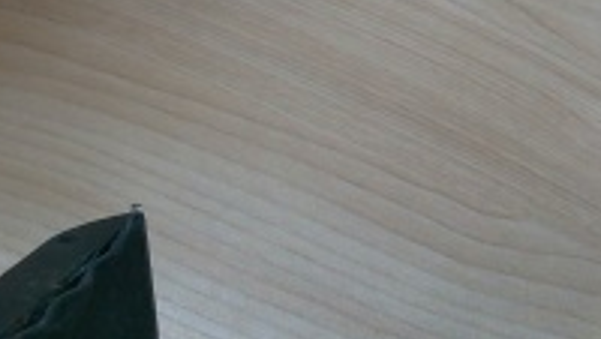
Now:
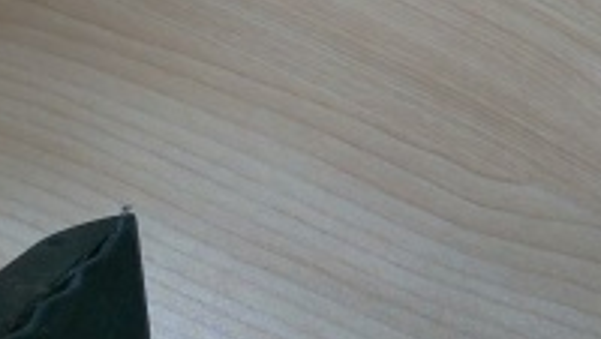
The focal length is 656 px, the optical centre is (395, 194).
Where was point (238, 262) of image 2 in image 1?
[252, 300]
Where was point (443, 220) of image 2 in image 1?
[445, 256]
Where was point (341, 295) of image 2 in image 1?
[349, 330]
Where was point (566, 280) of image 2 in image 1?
[563, 312]
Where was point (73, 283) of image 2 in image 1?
on the gripper
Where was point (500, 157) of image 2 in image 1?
[498, 194]
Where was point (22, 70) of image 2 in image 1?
[44, 119]
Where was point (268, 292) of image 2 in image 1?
[281, 329]
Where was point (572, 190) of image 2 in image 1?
[567, 225]
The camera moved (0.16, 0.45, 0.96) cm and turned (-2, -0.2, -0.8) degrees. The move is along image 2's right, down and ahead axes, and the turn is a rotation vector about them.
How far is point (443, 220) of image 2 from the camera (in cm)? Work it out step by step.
Same point in image 1: (445, 256)
Lens distortion: small
Without the rotation = (445, 256) rotated by (2, 0.2, 0.8) degrees = (446, 234)
Disparity in y = 234 - 220 = 14 px
Pixels from centre = 234 - 194 = 40 px
Depth = (focal length * move down - pixels from centre * move ahead) / disparity = (656 * 0.45 - 40 * 0.96) / 14 = (295.2 - 38.4) / 14 = 256.8 / 14 = 18.3 cm
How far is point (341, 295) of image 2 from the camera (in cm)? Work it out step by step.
Same point in image 1: (349, 330)
Lens distortion: small
Without the rotation = (349, 330) rotated by (2, 0.2, 0.8) degrees = (350, 306)
Disparity in y = 306 - 295 = 11 px
Pixels from centre = 306 - 194 = 112 px
Depth = (focal length * move down - pixels from centre * move ahead) / disparity = (656 * 0.45 - 112 * 0.96) / 11 = (295.2 - 107.52) / 11 = 187.68 / 11 = 17.1 cm
